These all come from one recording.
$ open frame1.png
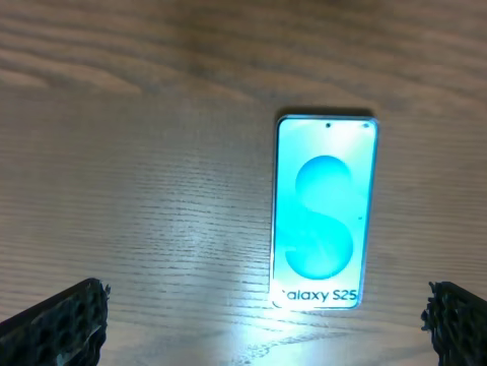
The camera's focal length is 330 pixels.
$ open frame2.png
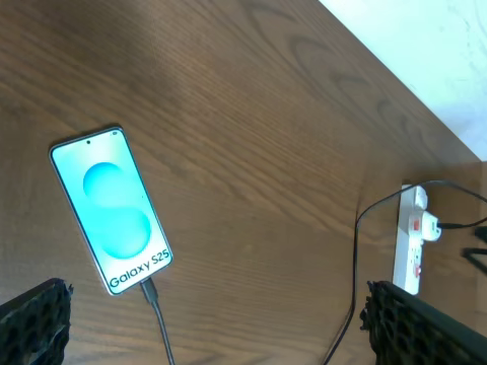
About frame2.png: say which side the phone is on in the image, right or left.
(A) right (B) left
(B)
